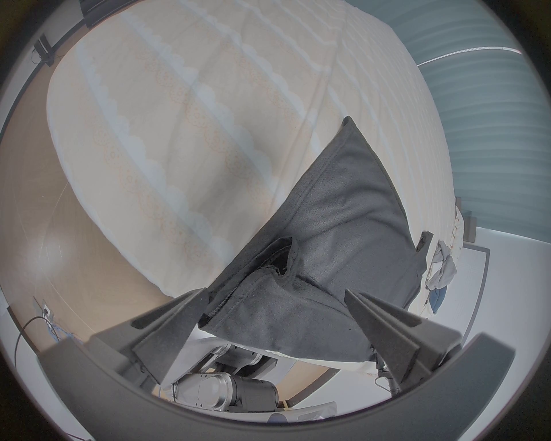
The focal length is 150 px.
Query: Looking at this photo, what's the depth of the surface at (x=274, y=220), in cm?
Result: That's 13.9cm.
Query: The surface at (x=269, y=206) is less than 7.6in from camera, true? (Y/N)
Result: Y
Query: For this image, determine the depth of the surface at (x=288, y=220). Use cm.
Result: I'd say 14.3cm.
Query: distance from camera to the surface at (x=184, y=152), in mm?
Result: 105mm from the camera.
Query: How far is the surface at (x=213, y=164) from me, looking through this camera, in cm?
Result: Roughly 11.5cm.
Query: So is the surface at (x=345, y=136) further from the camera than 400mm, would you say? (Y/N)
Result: N
